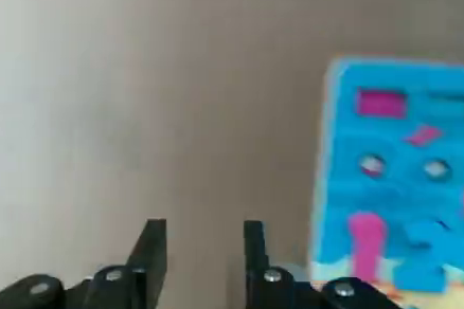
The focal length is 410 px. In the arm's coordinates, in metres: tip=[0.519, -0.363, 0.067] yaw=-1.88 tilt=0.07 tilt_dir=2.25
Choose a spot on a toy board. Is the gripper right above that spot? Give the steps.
Toy board: at (441, 184)
Spot straight below the gripper: (218, 179)
Offset right in the picture: about 0.113 m
Offset up in the picture: about 0.001 m
Picture right, in the arm's axes = (cos(yaw), sin(yaw)) = (cos(-1.88), sin(-1.88)) = (-0.304, -0.953)
Picture up, in the arm's axes = (-sin(yaw), cos(yaw)) = (0.953, -0.304)
Move = offset right * picture right + offset up * picture up = 0.113 * (-0.304, -0.953) + 0.001 * (0.953, -0.304) = (-0.033, -0.108) m
Target = tip + move = (0.519, -0.363) + (-0.033, -0.108) = (0.486, -0.471) m
Length of the move = sqrt((-0.033)^2 + (-0.108)^2) = 0.113 m
Lined up (within 0.02 m)? 0.113 >= 0.02, so no
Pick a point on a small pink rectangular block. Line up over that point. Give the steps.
Small pink rectangular block: at (375, 103)
Spot straight below the gripper: (218, 179)
Offset right in the picture: about 0.078 m
Offset up in the picture: about 0.043 m
Picture right, in the arm's axes = (cos(yaw), sin(yaw)) = (cos(-1.88), sin(-1.88)) = (-0.304, -0.953)
Picture up, in the arm's axes = (-sin(yaw), cos(yaw)) = (0.953, -0.304)
Move = offset right * picture right + offset up * picture up = 0.078 * (-0.304, -0.953) + 0.043 * (0.953, -0.304) = (0.017, -0.087) m
Target = tip + move = (0.519, -0.363) + (0.017, -0.087) = (0.536, -0.450) m
Length of the move = sqrt(0.017^2 + (-0.087)^2) = 0.089 m
Lined up to begin with (within 0.02 m)? 0.089 >= 0.02, so no
